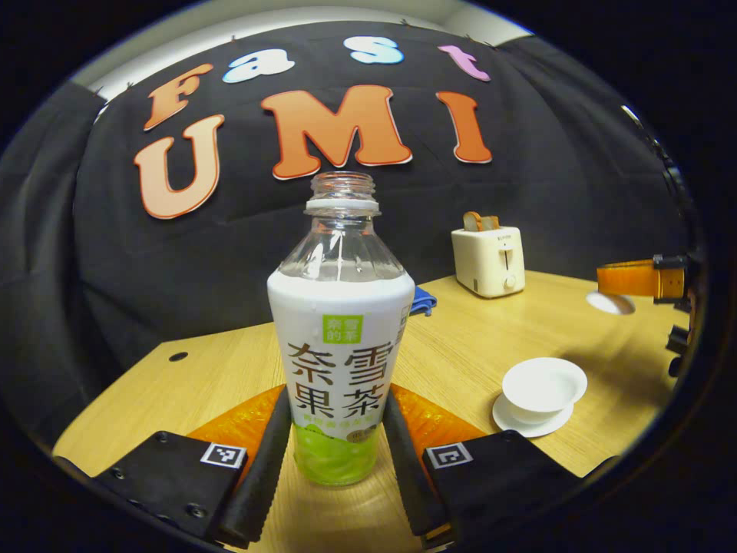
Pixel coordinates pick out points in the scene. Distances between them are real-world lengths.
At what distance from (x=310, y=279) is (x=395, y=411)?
0.086 metres

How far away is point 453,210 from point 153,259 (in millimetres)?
849

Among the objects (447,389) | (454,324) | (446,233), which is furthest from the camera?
(446,233)

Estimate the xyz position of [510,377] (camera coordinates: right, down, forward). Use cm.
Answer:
(13.5, 10.3, 18.1)

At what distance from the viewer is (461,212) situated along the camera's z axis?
63.8 centimetres

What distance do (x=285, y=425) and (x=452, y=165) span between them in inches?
28.44

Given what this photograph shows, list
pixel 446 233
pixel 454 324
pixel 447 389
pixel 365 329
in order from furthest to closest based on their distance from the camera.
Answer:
pixel 446 233, pixel 454 324, pixel 447 389, pixel 365 329

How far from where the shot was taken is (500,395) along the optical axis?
19.6cm

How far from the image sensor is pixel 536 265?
679 mm

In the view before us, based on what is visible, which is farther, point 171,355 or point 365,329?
point 171,355

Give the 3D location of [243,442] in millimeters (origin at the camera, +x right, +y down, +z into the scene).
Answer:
(-46, 76, 67)

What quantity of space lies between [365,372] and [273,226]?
21.63 inches

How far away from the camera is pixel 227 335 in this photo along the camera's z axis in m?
0.545

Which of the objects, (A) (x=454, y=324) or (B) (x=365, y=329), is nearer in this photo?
(B) (x=365, y=329)

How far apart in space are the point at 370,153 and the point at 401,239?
0.273 metres

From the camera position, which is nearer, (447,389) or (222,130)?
(447,389)

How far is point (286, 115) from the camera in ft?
1.609

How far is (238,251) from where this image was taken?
0.545m

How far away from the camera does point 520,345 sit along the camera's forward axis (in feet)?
0.928

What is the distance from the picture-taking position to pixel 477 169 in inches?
23.53

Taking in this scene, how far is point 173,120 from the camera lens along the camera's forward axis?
1.344 ft

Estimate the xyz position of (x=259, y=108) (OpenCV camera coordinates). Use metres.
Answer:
(-0.273, -0.524, 0.468)

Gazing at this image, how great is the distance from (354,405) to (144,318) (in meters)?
0.763
